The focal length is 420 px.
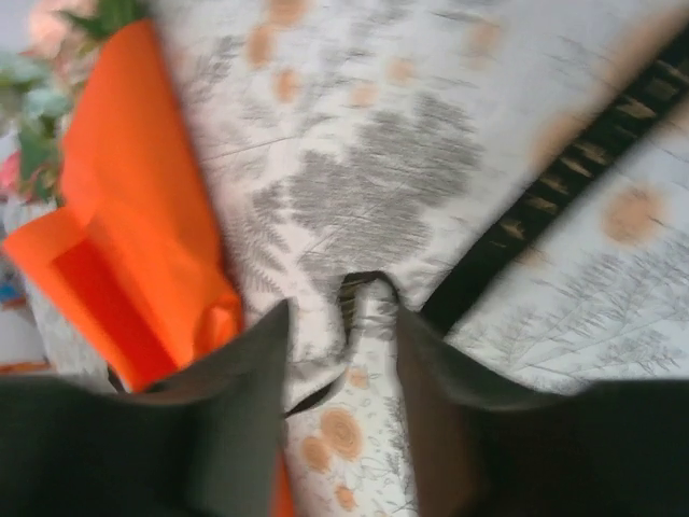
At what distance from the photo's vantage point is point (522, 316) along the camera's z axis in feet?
0.69

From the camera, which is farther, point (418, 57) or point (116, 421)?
point (418, 57)

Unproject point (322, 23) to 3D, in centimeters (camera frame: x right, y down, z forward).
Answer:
(-1.5, -14.4, 25.9)

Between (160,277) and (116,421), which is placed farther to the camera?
(160,277)

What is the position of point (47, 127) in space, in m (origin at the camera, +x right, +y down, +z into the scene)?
(-0.303, -0.131, 0.425)

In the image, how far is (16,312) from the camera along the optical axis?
0.86m

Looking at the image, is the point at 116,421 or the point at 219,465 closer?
the point at 116,421

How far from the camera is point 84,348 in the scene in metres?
0.66

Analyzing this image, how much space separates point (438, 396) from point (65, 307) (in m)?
0.42

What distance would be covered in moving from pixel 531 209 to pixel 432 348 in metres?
0.13

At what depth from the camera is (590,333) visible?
19.2 centimetres

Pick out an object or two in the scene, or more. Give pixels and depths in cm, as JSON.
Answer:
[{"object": "flowers", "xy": [43, 64], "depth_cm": 42.2}, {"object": "paper", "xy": [139, 215], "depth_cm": 33.6}]

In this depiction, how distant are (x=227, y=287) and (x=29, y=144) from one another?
27.6 centimetres

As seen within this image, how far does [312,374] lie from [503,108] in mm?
224

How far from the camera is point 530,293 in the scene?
207 mm

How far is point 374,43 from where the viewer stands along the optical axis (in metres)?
0.24

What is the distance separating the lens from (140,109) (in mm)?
338

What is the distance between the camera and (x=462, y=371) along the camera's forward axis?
0.09 m
